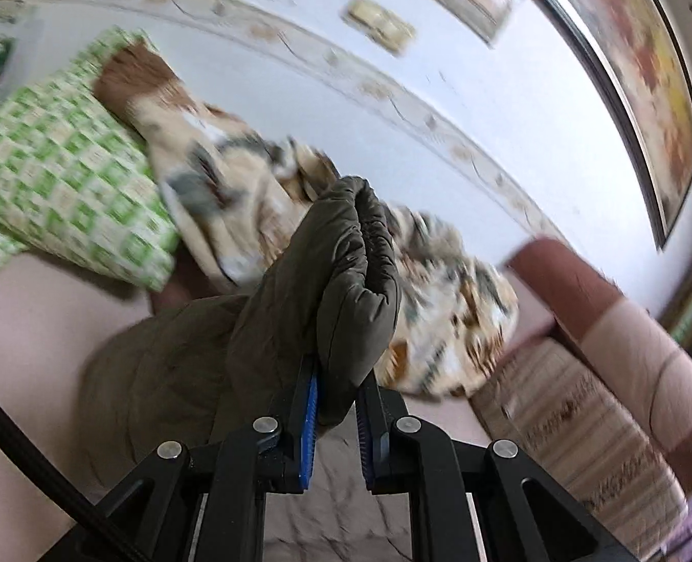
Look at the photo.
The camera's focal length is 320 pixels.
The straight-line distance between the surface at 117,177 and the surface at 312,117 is 19 inches.
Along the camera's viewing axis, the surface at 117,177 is 13 inches out.
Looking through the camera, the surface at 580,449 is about 21 inches away.
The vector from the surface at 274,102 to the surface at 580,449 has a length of 44 inches.
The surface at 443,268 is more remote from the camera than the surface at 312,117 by 6 inches.
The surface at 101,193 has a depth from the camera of 13 inches.
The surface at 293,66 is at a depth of 23 inches.
